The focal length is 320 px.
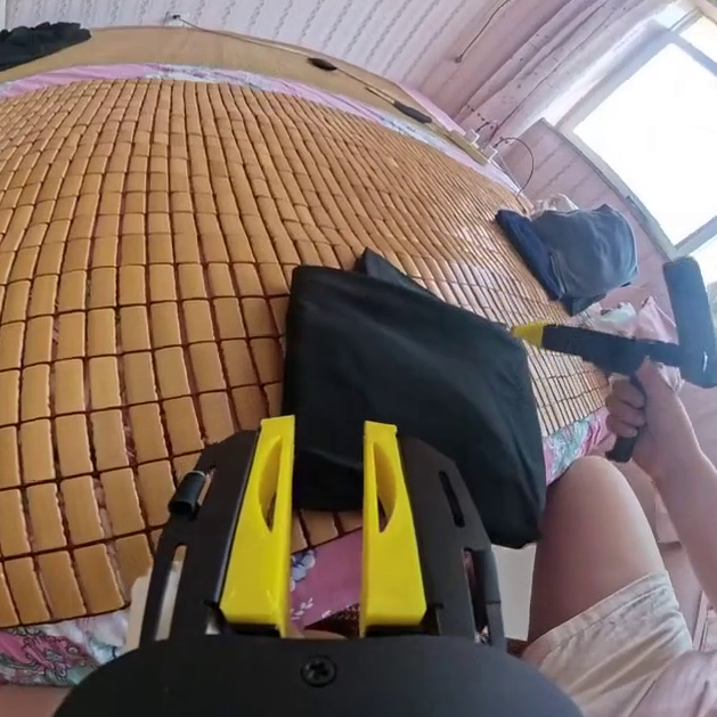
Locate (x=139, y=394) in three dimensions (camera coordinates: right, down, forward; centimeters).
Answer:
(-13.9, 1.8, 17.4)

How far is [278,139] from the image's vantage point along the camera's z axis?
1.456 feet

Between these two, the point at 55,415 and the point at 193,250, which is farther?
the point at 193,250

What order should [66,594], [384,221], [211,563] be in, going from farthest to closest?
[384,221] → [66,594] → [211,563]

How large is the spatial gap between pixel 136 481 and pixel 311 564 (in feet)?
0.41

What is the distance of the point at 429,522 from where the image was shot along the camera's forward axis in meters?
0.07

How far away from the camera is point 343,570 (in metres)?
0.19

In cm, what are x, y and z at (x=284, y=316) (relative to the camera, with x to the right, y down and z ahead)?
(-6.0, -3.6, 26.2)

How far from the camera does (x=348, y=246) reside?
14.28 inches

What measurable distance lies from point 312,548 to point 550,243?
81.5 centimetres

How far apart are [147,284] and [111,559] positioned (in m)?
0.19

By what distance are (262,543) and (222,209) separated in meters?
0.33

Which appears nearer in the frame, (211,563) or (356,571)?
(211,563)

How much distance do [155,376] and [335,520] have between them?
0.513ft

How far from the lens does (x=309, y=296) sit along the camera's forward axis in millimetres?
251

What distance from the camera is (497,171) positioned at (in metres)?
1.15

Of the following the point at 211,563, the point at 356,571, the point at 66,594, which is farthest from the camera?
the point at 356,571

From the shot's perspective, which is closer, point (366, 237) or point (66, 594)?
point (66, 594)

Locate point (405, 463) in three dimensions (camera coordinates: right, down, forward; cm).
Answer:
(1.5, 3.2, 9.5)

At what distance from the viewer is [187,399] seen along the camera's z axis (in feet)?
0.62

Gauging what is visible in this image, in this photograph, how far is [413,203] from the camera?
530mm

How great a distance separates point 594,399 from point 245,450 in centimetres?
68.0

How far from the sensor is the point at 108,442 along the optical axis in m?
0.15
